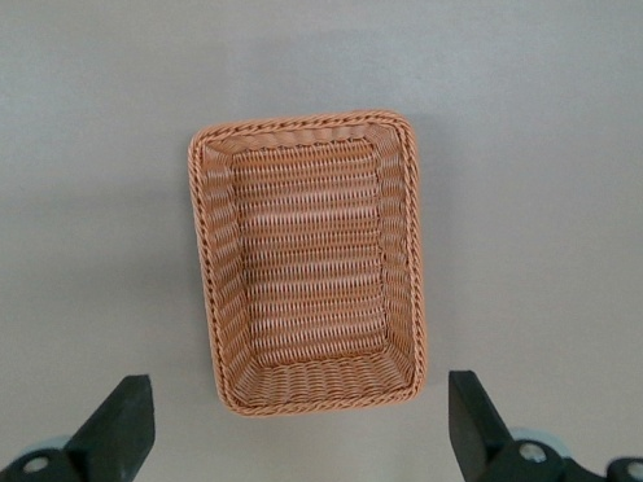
Q: Homework: in the wrist camera image, how far above or below the gripper axis is the basket at (x=306, y=122)?
A: 97 millimeters up
Q: How far to go forward till I'm level with the basket at (x=306, y=122)?
A: 380 millimeters
